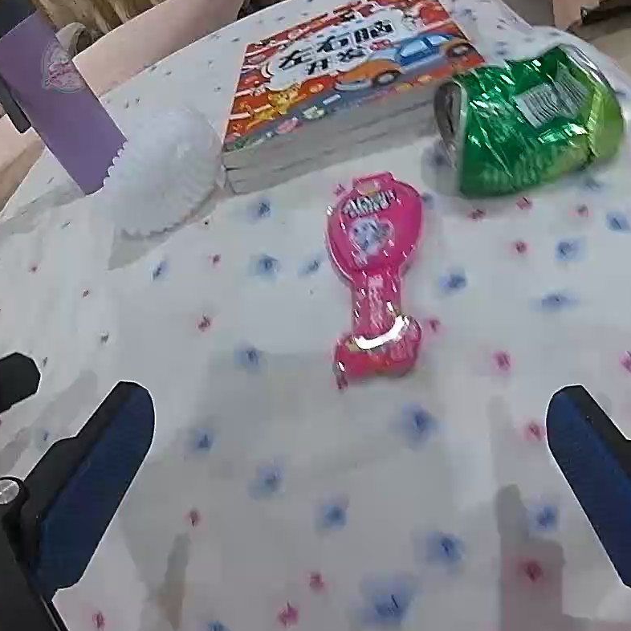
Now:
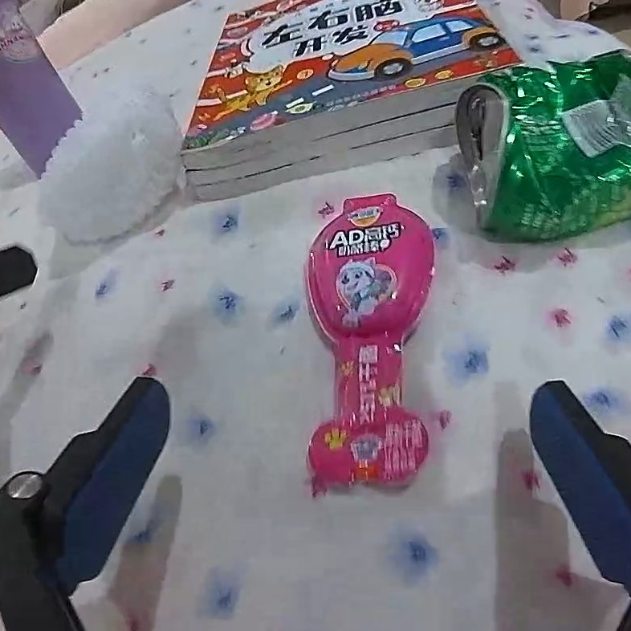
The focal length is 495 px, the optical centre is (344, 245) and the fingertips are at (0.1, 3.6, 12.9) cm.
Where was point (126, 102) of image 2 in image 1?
[169, 121]
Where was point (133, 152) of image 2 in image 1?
[179, 160]
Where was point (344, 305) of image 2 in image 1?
[356, 249]
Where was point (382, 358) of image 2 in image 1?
[386, 284]
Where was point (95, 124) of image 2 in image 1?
[144, 141]
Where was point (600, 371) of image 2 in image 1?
[552, 280]
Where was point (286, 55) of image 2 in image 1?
[300, 75]
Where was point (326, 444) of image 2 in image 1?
[346, 348]
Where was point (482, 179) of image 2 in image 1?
[455, 154]
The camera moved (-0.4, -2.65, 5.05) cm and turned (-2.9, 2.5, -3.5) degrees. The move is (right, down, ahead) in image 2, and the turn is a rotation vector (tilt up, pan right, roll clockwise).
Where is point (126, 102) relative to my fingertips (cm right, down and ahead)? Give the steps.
Match in image 1: (169, 121)
Lens distortion: too large to triangulate
Estimated depth ≈ 22.9 cm
Right of the camera ≈ -11.2 cm
Down from the camera ≈ -7.4 cm
Offset = (right, down, depth) - fingertips = (-11.2, -7.4, 22.9) - (0.1, 3.6, 12.9) = (-11.3, -11.0, 10.0) cm
If I closed now, would that point be between the fingertips? no
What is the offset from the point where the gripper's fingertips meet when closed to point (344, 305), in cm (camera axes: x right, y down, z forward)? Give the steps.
Match in image 1: (356, 249)
Lens distortion: small
Corrected for the turn = (356, 249) rotated by (2.9, -2.5, 3.5) degrees = (335, 224)
Parallax in y = 224 - 305 = -81 px
Pixels from centre = 224 - 245 = -21 px
Depth = (focal length × move down - pixels from centre × move ahead) / parallax = (495 × (-2.65) - (-21) × 5.05) / (-81) = (-1311.75 - (-106.05)) / (-81) = -1205.7 / (-81) = 14.9 cm
Right of the camera = (x - centre x) × depth / focal length = (344 - 344) × 14.9 / 495 = 0.0 cm
Down from the camera = (y - centre y) × depth / focal length = (305 - 245) × 14.9 / 495 = 1.8 cm
Offset = (right, down, depth) - fingertips = (0.0, 1.8, 14.9) - (0.1, 3.6, 12.9) = (-0.1, -1.8, 2.0) cm
If I closed now, would that point be between the fingertips? no
